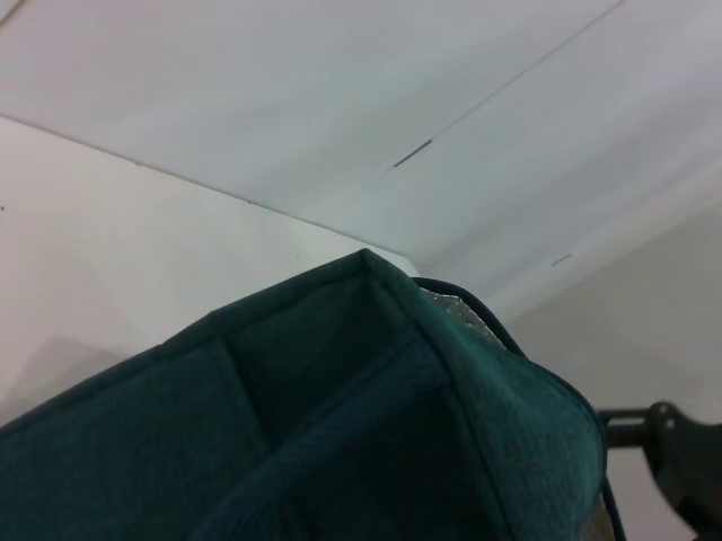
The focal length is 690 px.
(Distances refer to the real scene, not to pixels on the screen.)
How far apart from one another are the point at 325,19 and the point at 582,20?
24.6 centimetres

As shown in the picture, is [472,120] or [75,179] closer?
[75,179]

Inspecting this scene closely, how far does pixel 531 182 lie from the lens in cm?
84.5

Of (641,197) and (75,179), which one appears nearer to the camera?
(75,179)

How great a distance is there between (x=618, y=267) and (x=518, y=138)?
2.994ft

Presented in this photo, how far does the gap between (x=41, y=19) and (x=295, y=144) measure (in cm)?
22.9

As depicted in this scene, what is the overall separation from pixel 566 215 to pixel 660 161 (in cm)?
14.6

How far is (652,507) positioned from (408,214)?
1011mm

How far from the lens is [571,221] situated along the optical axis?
3.539ft

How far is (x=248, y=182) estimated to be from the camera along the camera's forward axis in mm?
570

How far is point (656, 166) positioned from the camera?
100.7 centimetres

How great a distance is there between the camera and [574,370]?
60.71 inches

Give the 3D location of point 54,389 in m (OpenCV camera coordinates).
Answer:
(-0.138, 0.054, 0.321)

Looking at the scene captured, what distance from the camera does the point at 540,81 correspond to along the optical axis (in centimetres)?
62.6

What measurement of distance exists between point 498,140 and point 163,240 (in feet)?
1.241

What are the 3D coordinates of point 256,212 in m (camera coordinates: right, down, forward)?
(-0.086, -0.054, 0.605)

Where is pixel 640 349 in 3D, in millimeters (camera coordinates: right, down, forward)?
(618, 165, 1497)

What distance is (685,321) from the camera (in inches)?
57.81

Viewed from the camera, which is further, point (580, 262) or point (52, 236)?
point (580, 262)

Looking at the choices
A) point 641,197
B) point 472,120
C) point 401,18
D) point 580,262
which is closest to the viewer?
point 401,18

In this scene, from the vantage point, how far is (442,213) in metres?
0.816

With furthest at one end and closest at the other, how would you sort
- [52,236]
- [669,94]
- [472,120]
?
[669,94] > [472,120] > [52,236]

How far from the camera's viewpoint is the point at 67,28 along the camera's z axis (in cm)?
35.9
